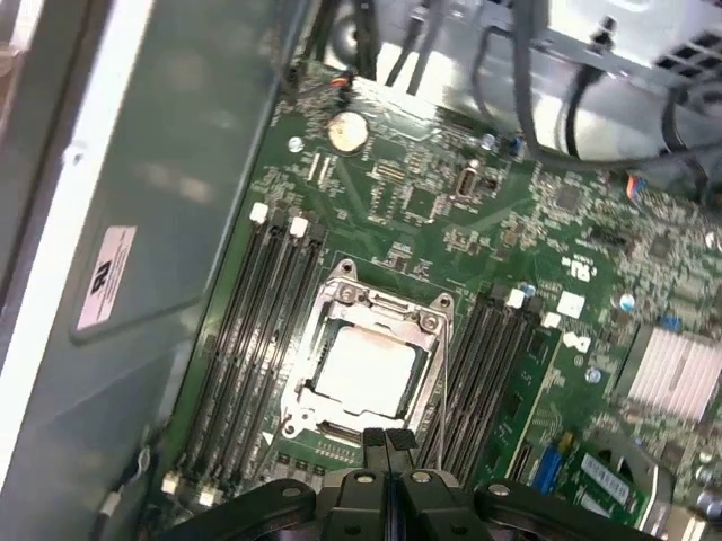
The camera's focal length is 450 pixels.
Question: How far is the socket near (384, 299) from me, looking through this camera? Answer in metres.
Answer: 0.236 metres

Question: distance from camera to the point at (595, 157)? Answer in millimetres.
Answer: 251 millimetres

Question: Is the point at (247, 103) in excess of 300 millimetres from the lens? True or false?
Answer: false

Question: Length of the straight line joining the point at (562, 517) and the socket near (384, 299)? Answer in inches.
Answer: 5.9 inches

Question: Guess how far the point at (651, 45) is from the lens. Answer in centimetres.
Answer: 15.5 centimetres

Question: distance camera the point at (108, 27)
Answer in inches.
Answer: 3.4 inches

